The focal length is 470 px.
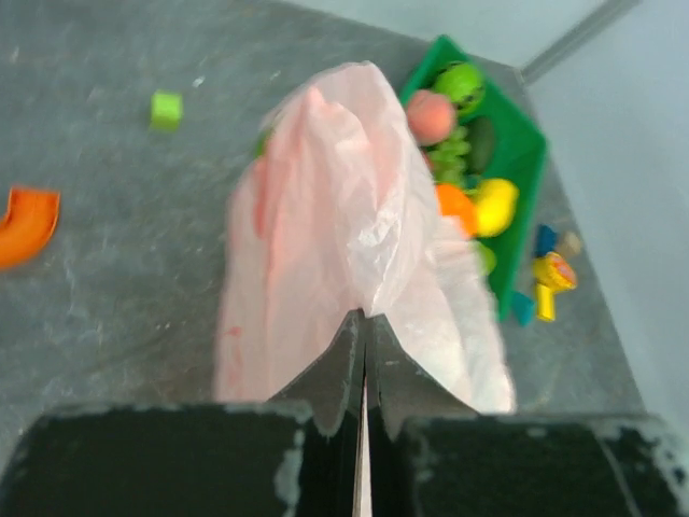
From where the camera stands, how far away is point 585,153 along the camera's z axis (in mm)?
834

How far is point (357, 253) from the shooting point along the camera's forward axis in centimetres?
15.7

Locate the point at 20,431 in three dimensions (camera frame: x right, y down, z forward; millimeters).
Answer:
(-227, 122, 339)

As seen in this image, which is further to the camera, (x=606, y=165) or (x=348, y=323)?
(x=606, y=165)

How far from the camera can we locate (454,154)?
2.064 feet

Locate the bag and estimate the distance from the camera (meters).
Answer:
(328,215), 0.168 meters

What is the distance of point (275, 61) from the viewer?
0.58 meters

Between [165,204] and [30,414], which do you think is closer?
[30,414]

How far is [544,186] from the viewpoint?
0.80 meters

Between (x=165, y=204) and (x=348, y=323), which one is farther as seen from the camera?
(x=165, y=204)

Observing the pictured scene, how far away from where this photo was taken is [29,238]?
37.1 centimetres

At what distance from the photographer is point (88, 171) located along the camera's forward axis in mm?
422

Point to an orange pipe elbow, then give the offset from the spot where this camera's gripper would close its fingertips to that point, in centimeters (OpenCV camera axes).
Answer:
(0, 228), offset (-26.4, -4.1, 21.3)

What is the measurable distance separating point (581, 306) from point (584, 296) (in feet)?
0.07

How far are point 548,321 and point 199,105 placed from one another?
0.56 meters

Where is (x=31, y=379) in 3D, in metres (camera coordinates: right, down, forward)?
(-0.228, 0.089, 0.352)

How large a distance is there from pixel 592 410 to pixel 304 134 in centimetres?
67.5

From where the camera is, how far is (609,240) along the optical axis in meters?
0.80

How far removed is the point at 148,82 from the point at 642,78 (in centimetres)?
75.0
